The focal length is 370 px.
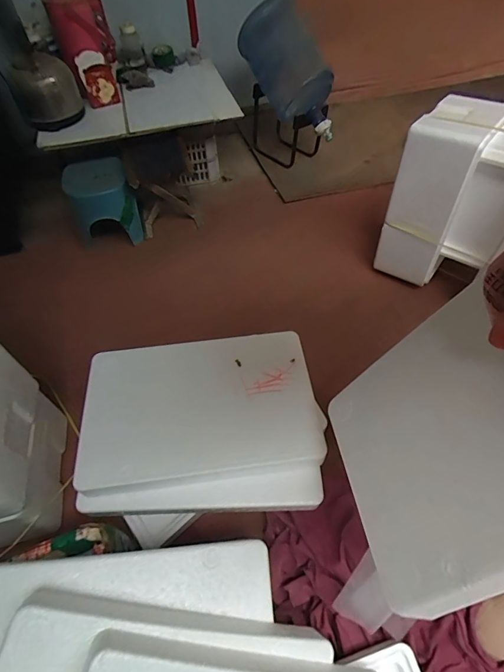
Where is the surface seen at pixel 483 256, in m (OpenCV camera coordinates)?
(0.641, -0.221, 1.032)

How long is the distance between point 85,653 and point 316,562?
431mm

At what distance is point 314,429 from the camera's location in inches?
27.98

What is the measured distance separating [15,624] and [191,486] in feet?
1.015

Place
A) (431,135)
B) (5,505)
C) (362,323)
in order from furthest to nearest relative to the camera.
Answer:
1. (362,323)
2. (431,135)
3. (5,505)

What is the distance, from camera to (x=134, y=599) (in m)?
0.564

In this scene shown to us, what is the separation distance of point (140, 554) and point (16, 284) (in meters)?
1.192

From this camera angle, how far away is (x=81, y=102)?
1.210 meters

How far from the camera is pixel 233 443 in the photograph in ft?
2.328

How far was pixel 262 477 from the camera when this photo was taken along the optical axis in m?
0.723

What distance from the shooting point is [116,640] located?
0.481 m

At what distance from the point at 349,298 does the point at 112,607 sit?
981 millimetres

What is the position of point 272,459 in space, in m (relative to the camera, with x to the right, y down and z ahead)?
(0.037, 0.228, 0.688)

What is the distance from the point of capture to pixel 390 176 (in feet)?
5.838

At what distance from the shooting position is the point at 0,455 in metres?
0.661

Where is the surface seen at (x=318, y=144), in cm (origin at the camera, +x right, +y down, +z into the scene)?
(30.8, -88.8, 172.4)

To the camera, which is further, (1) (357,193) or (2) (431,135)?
(1) (357,193)

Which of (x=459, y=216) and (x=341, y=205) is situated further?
(x=341, y=205)

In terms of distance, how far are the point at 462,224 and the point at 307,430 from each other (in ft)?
2.411

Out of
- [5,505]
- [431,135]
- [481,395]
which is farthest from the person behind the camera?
[431,135]

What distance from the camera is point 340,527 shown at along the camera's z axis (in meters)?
0.779

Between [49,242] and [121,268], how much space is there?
10.36 inches

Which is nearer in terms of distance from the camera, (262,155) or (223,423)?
(223,423)
